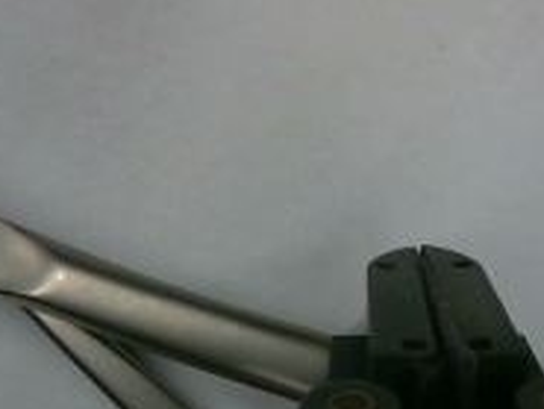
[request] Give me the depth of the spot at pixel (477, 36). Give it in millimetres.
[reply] The z-distance from the camera to the spot at pixel (477, 36) is 125 mm.
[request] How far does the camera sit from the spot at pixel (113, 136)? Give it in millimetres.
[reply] From the look of it, the spot at pixel (113, 136) is 121 mm from the camera.
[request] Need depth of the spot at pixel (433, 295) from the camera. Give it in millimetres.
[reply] In this image, the depth of the spot at pixel (433, 295) is roughly 85 mm.
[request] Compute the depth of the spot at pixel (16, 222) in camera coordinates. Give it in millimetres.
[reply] Looking through the camera, the spot at pixel (16, 222) is about 119 mm away.
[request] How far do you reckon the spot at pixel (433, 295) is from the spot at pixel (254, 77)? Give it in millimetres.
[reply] Going straight from the spot at pixel (433, 295) to the spot at pixel (254, 77) covers 58 mm.
